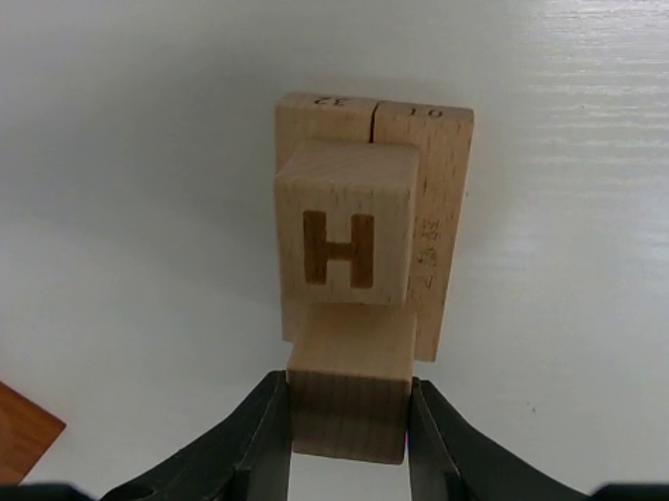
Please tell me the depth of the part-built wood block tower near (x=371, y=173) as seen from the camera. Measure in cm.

Roughly 12.0 cm.

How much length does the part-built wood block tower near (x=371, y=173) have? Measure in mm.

Roughly 91 mm.

